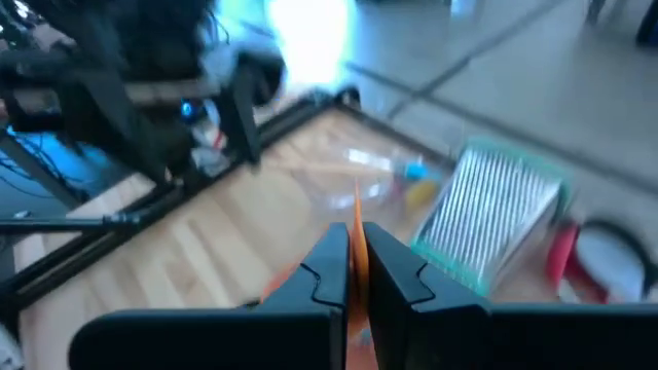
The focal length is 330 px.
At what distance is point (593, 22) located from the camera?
2414mm

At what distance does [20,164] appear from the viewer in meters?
1.347

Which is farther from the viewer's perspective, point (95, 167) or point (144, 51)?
point (95, 167)

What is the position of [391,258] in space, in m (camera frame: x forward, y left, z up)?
(0.078, -0.015, -0.018)

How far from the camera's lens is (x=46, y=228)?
0.540 meters

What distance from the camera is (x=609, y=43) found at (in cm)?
220.9

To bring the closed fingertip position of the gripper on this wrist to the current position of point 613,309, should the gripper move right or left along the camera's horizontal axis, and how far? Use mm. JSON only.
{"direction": "right", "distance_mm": 20}

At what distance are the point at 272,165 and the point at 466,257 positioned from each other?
43.7cm

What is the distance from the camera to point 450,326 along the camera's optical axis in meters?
0.047

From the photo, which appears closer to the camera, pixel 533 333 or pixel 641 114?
pixel 533 333

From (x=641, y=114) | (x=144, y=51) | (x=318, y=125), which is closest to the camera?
(x=144, y=51)

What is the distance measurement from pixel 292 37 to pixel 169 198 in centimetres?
292.6

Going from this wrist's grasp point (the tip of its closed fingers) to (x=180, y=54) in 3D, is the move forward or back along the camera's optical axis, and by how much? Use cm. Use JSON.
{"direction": "forward", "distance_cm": 12.5}

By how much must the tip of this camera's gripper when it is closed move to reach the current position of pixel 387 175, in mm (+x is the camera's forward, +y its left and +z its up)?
(481, -95, 31)

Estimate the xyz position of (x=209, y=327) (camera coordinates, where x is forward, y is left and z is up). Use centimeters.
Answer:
(3.3, 1.2, -1.5)

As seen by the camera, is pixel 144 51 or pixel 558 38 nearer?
pixel 144 51

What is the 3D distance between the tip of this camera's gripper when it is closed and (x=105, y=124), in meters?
0.182

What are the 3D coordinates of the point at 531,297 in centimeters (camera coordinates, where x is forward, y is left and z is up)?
(43.7, -26.9, -15.2)

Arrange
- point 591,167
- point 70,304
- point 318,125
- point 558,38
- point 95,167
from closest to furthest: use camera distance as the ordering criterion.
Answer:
point 70,304 → point 318,125 → point 591,167 → point 95,167 → point 558,38

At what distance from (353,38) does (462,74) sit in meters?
1.105

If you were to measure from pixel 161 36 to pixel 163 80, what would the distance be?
0.096 feet

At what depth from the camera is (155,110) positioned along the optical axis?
251mm

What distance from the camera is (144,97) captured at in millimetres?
232

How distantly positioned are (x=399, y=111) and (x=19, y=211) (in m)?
2.020

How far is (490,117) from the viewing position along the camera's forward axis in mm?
1940

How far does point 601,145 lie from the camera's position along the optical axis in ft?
5.447

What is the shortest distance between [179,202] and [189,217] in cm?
4.8
